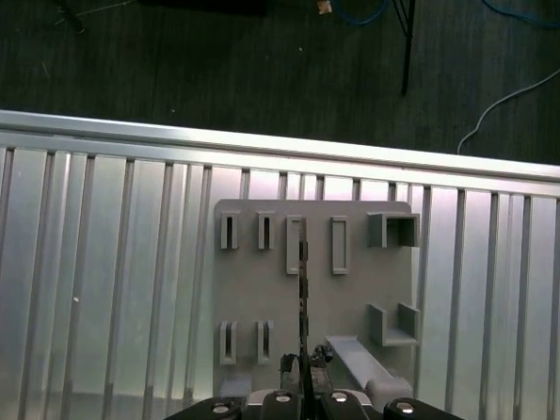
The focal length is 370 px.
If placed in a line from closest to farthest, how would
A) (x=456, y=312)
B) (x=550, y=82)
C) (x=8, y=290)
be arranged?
(x=8, y=290)
(x=456, y=312)
(x=550, y=82)

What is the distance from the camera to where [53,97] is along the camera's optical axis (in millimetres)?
1176

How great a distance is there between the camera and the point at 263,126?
1.219 m

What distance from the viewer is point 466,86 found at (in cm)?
131.1

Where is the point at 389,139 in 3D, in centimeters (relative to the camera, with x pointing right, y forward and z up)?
(36.8, 125.9, 23.6)

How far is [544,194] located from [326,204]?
254mm

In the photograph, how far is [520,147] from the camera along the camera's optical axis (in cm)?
131.1

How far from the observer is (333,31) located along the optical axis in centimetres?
127.4

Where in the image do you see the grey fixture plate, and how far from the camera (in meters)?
(356, 295), 0.388 meters

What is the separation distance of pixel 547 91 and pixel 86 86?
159.5cm

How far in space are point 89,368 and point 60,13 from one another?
1.254 m

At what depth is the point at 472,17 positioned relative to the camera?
1334mm

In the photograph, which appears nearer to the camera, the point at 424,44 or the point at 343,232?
the point at 343,232

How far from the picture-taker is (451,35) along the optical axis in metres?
1.321

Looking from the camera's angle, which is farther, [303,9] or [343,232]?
[303,9]

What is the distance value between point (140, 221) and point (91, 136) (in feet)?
0.344

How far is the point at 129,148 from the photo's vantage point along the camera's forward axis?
0.381 meters

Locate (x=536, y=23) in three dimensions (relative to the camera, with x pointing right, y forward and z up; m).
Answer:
(0.940, 1.358, 0.684)
